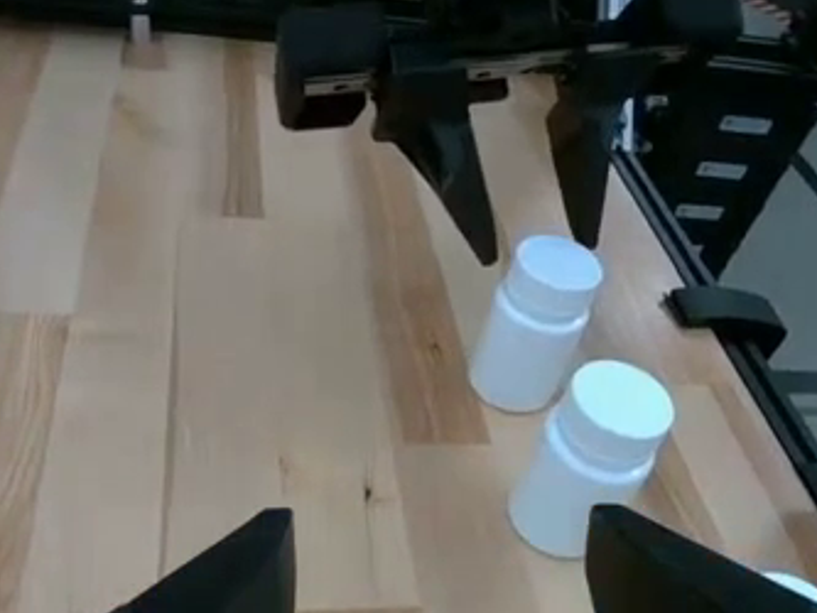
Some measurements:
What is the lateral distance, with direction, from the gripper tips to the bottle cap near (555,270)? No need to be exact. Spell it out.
right: six centimetres
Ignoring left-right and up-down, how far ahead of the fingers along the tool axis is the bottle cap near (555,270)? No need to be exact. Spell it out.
twenty-one centimetres
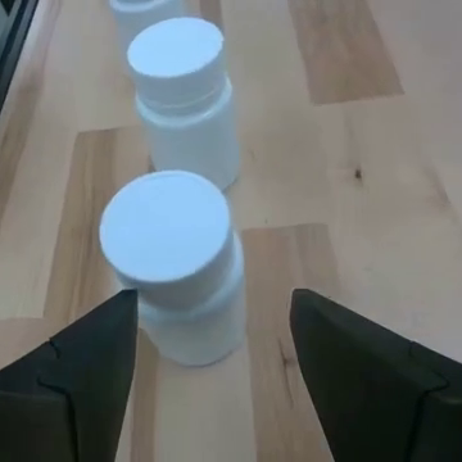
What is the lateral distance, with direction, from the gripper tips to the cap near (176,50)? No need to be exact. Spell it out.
left: one centimetre
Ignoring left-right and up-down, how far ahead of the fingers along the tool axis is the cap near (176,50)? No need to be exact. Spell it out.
seven centimetres
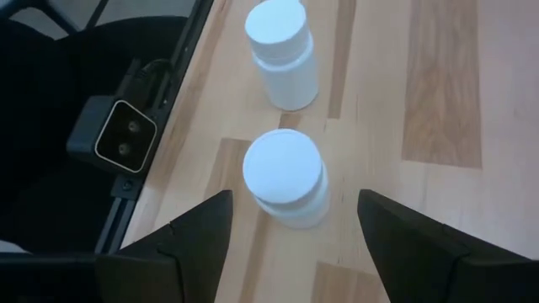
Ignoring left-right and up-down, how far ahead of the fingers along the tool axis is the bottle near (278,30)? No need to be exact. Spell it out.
seven centimetres
